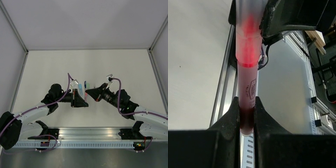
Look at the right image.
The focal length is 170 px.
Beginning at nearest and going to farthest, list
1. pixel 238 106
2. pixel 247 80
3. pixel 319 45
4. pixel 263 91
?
1. pixel 247 80
2. pixel 238 106
3. pixel 263 91
4. pixel 319 45

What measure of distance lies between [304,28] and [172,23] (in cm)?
30.6

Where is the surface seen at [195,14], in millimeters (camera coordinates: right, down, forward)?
(-137, -169, 400)

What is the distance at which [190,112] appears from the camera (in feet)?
0.992

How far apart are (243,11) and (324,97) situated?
4.287 meters

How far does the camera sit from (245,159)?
1.186 ft

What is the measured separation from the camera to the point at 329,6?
0.123m

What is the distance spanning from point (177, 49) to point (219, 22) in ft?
0.597

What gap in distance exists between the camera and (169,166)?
31 millimetres

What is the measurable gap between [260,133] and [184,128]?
244 millimetres

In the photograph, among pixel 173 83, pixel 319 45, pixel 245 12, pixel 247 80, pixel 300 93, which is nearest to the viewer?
pixel 245 12

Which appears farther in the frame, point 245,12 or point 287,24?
point 287,24

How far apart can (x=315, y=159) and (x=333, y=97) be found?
4.767 m

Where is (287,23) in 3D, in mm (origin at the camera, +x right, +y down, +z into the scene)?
(22, -37, 102)

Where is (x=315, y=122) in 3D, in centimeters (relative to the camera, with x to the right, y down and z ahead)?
(27.1, 16.6, 73.0)

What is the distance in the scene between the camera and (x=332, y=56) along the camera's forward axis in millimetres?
3953

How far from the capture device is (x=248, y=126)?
0.123 metres

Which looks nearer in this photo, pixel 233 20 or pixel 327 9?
pixel 233 20

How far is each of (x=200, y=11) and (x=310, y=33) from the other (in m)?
0.843

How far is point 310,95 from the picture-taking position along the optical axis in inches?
32.21

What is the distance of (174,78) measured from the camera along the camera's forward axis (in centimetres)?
30.0

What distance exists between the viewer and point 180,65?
0.319 meters

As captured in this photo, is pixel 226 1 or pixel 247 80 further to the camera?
pixel 226 1
